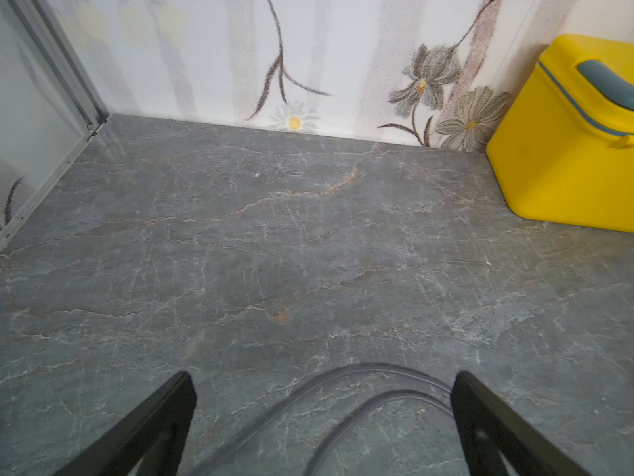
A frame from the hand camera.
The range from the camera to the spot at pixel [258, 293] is 263 mm.
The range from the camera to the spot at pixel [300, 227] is 312 mm.
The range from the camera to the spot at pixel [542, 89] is 319 mm.
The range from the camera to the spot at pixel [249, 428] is 203 mm.
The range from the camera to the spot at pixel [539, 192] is 316 mm.
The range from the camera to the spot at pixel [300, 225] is 313 mm.
